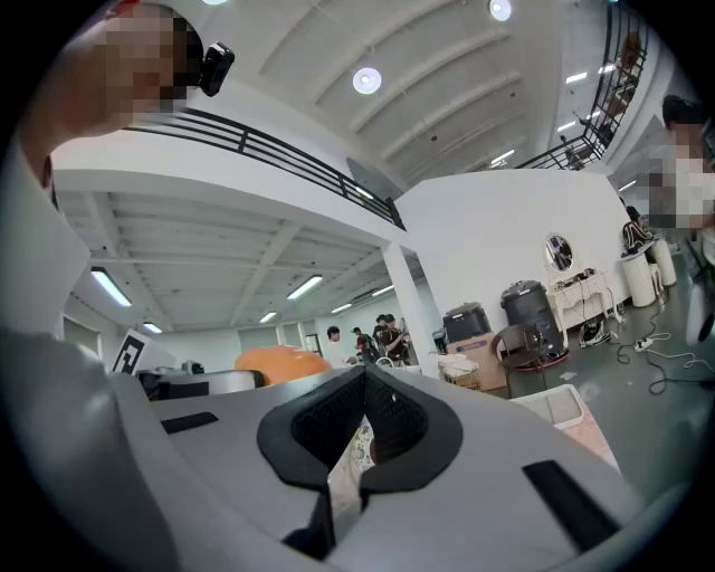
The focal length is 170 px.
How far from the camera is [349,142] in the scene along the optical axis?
3.156m

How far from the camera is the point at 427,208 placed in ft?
9.396

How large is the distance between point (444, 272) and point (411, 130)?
14.574ft

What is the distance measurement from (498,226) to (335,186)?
2.504 metres

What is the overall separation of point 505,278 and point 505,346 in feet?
3.751

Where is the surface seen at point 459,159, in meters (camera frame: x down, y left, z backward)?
(-4.645, -3.590, -4.890)

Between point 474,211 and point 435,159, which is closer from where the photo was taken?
point 474,211

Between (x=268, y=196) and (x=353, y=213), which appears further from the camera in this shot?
(x=353, y=213)

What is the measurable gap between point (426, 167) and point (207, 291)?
7028mm

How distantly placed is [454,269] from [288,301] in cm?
377.3

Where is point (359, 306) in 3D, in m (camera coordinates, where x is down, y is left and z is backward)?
(0.780, 0.119, -5.925)

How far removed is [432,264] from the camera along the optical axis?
2.798 metres

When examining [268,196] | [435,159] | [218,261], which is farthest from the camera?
[435,159]

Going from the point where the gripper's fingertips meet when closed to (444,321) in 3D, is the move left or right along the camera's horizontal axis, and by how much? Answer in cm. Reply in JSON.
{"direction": "right", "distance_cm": 106.9}

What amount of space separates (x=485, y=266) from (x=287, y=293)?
3.817 meters

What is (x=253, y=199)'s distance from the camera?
1.016 m

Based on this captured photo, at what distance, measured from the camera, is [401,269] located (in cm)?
226.4

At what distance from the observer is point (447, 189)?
2624 mm

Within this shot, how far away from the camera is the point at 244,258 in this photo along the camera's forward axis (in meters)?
1.988

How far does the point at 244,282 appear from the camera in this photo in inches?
99.47

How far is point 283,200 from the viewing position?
1154 millimetres

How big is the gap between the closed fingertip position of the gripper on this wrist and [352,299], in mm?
5481

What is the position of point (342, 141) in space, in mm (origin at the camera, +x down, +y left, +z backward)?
(-3006, 423, -2905)

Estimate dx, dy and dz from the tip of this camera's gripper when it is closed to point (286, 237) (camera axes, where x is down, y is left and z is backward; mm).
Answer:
(-556, 801, -1567)

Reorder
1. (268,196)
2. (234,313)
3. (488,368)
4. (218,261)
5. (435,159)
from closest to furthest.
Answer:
(268,196), (488,368), (218,261), (234,313), (435,159)

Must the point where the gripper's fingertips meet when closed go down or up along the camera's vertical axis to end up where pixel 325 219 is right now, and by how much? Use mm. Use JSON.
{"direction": "up", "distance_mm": 660}

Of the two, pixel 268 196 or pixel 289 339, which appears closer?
pixel 268 196
